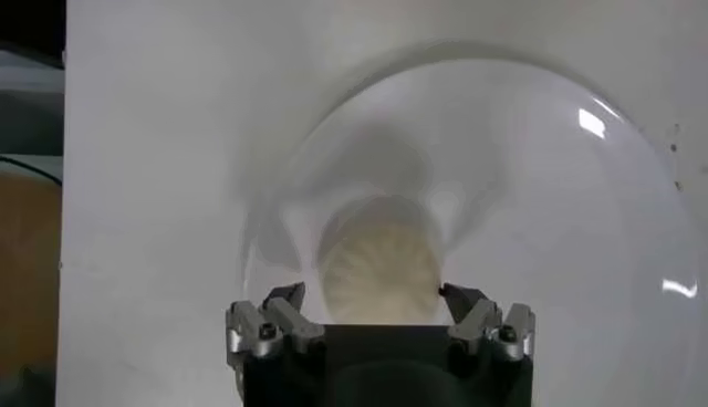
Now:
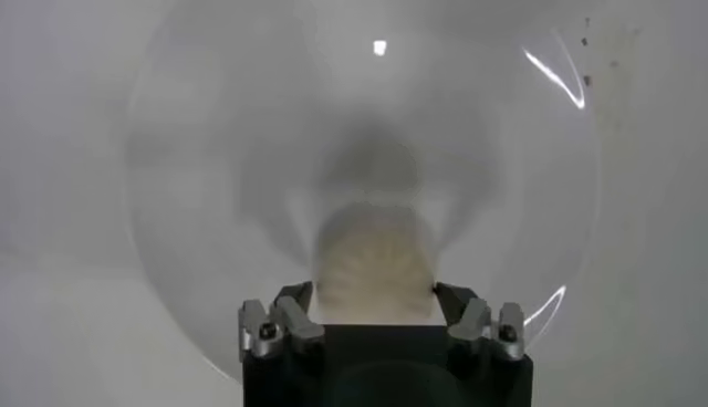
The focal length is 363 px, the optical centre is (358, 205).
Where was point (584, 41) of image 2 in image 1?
[673, 147]
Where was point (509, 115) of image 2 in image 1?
[601, 226]
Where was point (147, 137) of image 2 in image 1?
[265, 269]
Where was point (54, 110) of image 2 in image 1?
[175, 236]
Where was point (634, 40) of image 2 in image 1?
out of view
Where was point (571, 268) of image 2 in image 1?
[664, 376]
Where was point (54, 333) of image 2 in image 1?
out of view
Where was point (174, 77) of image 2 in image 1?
[289, 212]
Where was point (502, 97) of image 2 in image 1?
[594, 210]
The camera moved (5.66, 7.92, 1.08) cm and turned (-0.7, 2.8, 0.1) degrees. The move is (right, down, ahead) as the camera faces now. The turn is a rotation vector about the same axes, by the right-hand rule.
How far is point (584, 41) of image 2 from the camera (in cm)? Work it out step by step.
Same point in image 1: (673, 147)
Lens distortion: small
Without the rotation = (673, 147) rotated by (0.7, -2.8, -0.1) degrees = (644, 144)
Shift in y = 144 - 41 = 103 px
Pixels from centre = 144 - 205 = -61 px
Depth = (focal length * move down - pixels from centre * move ahead) / shift = (363 * 7.92 - (-61) * 1.08) / 103 = (2874.96 - (-65.88)) / 103 = 2940.84 / 103 = 28.6 cm
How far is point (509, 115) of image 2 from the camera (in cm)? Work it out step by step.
Same point in image 1: (601, 226)
Lens distortion: small
Without the rotation = (601, 226) rotated by (0.7, -2.8, -0.1) degrees = (576, 221)
Shift in y = 221 - 115 = 106 px
Pixels from centre = 221 - 205 = 16 px
Depth = (focal length * move down - pixels from centre * move ahead) / shift = (363 * 7.92 - 16 * 1.08) / 106 = (2874.96 - 17.28) / 106 = 2857.68 / 106 = 27.0 cm
